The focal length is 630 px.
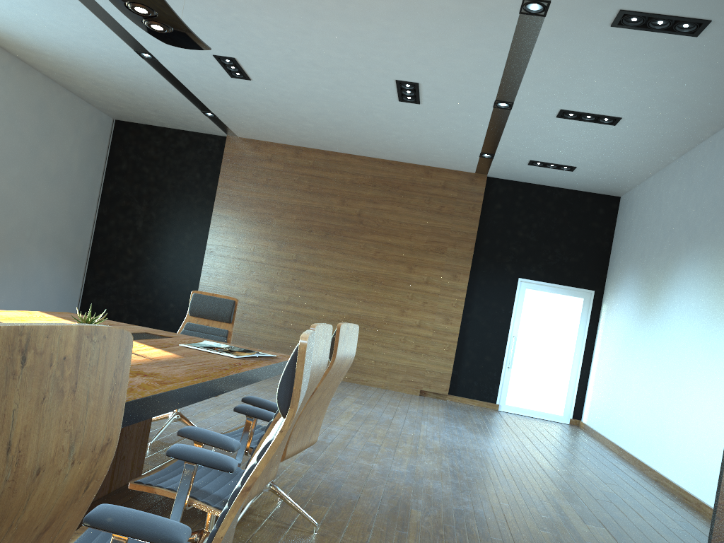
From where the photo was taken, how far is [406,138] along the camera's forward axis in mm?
8896

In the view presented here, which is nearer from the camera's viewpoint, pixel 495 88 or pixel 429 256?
pixel 495 88

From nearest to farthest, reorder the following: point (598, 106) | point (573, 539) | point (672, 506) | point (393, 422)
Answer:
point (573, 539) < point (672, 506) < point (598, 106) < point (393, 422)

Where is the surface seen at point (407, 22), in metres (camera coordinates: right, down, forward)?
(0.39, -2.40, 5.41)

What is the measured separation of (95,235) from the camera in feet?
36.0

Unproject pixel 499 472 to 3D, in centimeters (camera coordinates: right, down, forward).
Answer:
(122, 153, 556)

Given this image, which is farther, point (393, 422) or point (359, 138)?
point (359, 138)

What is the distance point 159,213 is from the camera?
35.6 feet

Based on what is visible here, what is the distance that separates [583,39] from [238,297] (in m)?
6.97

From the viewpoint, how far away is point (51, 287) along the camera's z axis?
1011 cm

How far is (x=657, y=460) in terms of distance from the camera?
662cm

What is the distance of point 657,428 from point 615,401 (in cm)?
162

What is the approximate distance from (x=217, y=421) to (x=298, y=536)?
254cm

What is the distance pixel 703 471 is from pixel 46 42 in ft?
28.0

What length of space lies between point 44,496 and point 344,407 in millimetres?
6903

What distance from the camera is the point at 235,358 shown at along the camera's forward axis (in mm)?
3636

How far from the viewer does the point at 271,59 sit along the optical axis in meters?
6.82

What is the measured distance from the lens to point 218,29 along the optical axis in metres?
6.28

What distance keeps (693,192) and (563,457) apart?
3273 millimetres

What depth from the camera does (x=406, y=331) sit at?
33.4 ft

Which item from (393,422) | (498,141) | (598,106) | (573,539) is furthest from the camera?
(498,141)

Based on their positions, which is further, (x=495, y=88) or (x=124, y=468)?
(x=495, y=88)

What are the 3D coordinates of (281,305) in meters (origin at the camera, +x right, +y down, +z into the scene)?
(-1.34, 0.08, 10.44)
